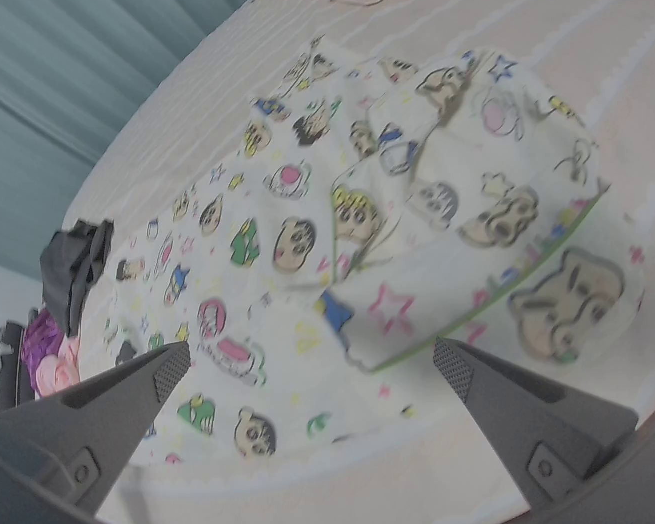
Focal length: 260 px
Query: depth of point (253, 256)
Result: 23.6 centimeters
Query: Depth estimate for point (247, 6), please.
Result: 61.8 centimeters
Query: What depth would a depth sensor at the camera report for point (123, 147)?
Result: 72.0 centimeters
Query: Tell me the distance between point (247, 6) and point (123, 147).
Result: 70.5 centimeters
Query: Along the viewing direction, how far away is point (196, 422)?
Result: 20.4 centimeters
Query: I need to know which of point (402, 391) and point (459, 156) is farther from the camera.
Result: point (459, 156)
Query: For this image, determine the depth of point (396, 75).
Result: 20.7 centimeters
